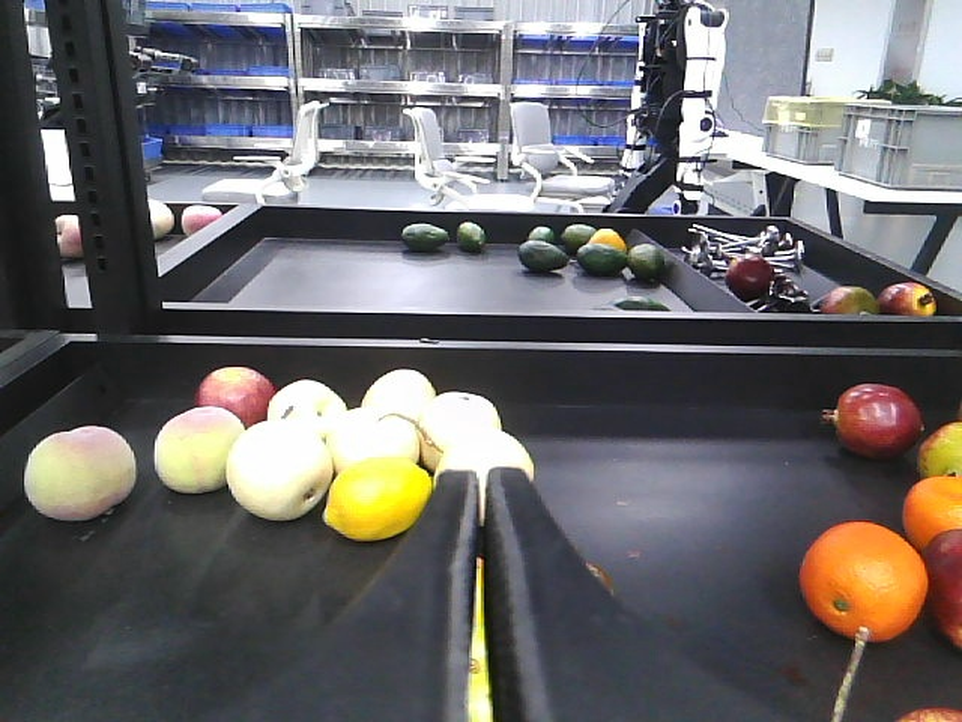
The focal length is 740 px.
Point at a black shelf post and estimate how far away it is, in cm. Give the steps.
Pixel: (87, 29)
Edge pixels: (73, 169), (142, 160)
Size in the image = √((142 − 73)² + (169 − 160)²) = 70 px
Real size ≈ 7.7 cm
Distance from the camera = focal length × real size / size in the image = 740 × 7.7 / 70 = 81.4 cm
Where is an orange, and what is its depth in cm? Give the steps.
Pixel: (863, 578)
Edge pixels: (832, 629), (895, 534)
Size in the image = √((895 − 832)² + (629 − 534)²) = 114 px
Real size ≈ 7.8 cm
Distance from the camera = focal length × real size / size in the image = 740 × 7.8 / 114 = 50.6 cm
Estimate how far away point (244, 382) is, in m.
0.74
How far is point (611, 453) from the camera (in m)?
0.76
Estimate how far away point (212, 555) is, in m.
0.59
